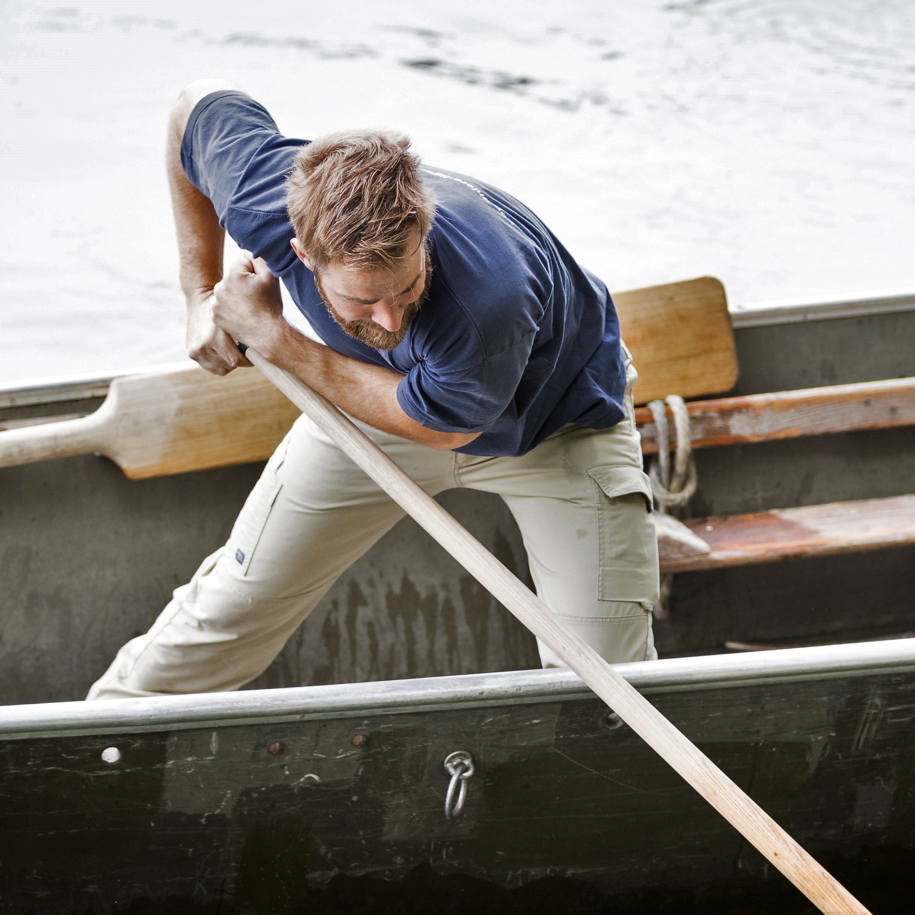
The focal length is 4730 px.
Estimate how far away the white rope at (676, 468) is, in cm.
751.7
